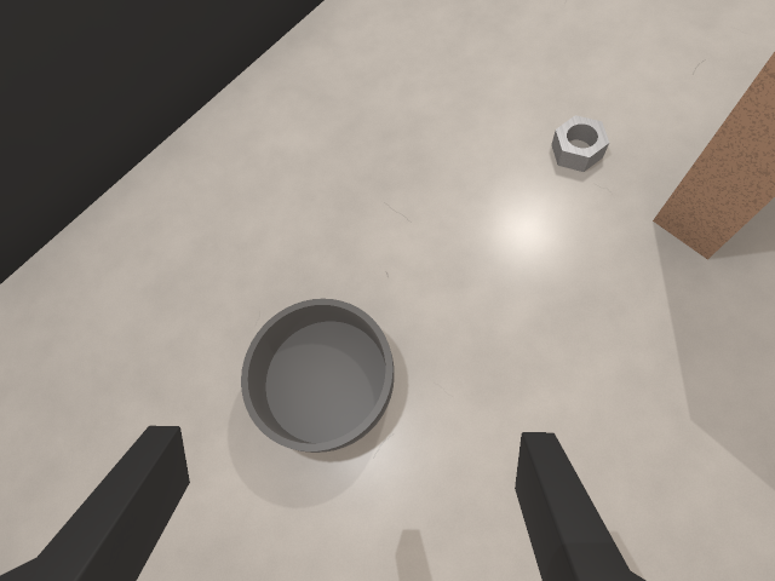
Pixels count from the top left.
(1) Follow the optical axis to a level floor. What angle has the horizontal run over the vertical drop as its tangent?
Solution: 23 deg.
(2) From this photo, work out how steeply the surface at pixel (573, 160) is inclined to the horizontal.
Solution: 89 deg.
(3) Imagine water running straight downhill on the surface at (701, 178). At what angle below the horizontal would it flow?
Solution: 90 deg.
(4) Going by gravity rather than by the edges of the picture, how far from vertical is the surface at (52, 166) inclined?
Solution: 0 deg.
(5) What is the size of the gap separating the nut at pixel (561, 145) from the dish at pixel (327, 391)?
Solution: 0.177 meters.
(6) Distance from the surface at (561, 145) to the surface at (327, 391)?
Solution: 0.228 meters.
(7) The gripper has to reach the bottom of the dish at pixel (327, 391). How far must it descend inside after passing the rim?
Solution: 0.024 meters.
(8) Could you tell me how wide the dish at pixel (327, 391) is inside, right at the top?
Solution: 0.081 meters.
